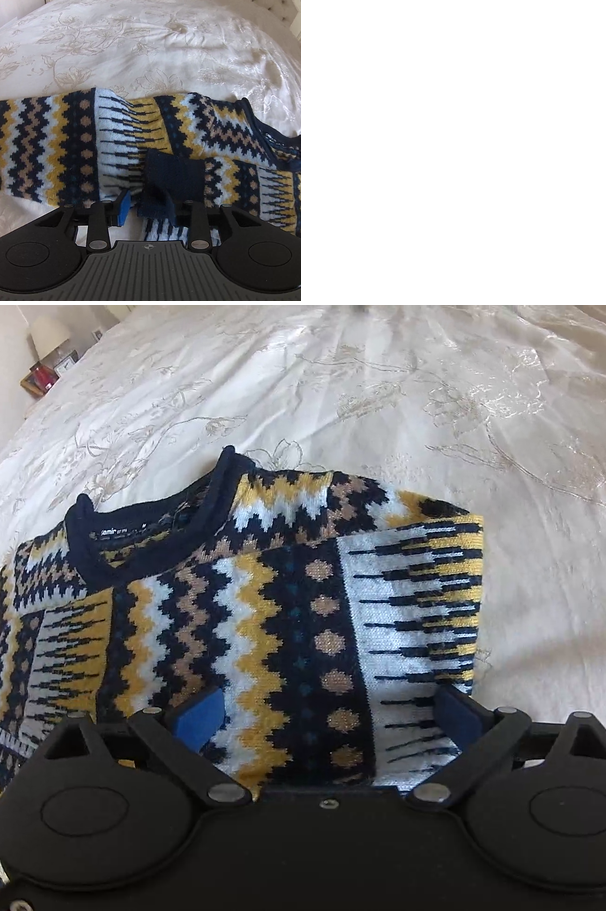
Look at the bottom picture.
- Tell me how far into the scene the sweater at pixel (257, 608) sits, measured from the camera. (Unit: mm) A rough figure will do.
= 162
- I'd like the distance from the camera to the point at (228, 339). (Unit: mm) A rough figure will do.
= 385
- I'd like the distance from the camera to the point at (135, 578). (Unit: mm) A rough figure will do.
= 201
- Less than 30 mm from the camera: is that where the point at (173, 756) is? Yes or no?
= No
